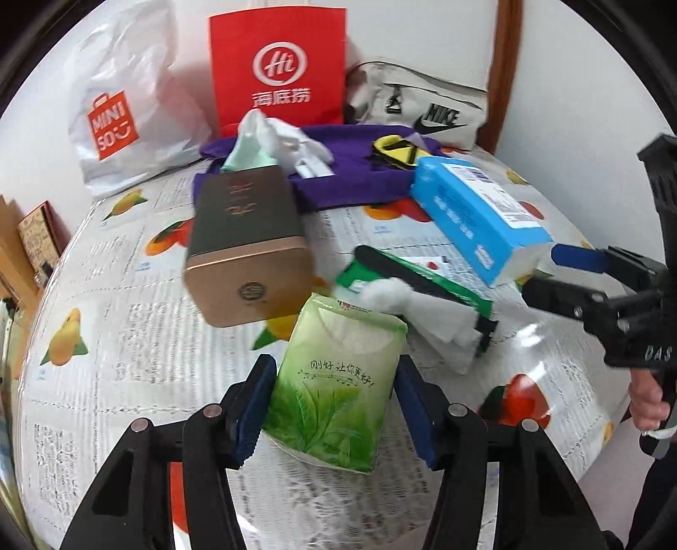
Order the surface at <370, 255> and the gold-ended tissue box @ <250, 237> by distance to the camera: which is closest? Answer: the gold-ended tissue box @ <250, 237>
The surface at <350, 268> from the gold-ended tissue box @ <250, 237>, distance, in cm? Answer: about 9.1 centimetres
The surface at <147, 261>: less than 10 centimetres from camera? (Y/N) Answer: N
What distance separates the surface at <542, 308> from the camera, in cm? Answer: about 11.1 centimetres
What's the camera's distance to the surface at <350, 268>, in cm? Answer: about 21.0 centimetres
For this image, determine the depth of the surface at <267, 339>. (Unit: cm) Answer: about 17.3 centimetres
